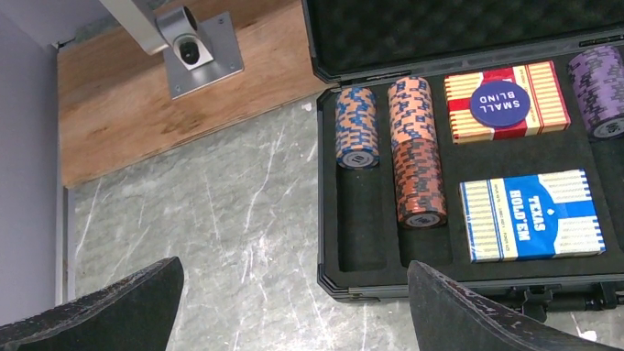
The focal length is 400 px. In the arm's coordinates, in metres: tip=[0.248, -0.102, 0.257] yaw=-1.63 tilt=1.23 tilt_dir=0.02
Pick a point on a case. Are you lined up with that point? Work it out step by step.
Case: at (382, 40)
Spot straight below the gripper: (359, 323)
Error right in the image ≈ 0.039 m
Error up in the image ≈ 0.265 m
Image right, in the arm's axes = (cos(yaw), sin(yaw)) = (cos(-1.63), sin(-1.63)) = (-0.059, -0.998)
Image up, in the arm's axes = (-sin(yaw), cos(yaw)) = (0.998, -0.059)
Move = error right · image right + error up · image up = 0.039 · (-0.059, -0.998) + 0.265 · (0.998, -0.059) = (0.262, -0.055) m
Goal = tip + move = (0.248, -0.102) + (0.262, -0.055) = (0.510, -0.157) m
Length of the move = √(0.262² + (-0.055)²) = 0.268 m
Lined up (within 0.02 m)? 0.268 ≥ 0.02, so no
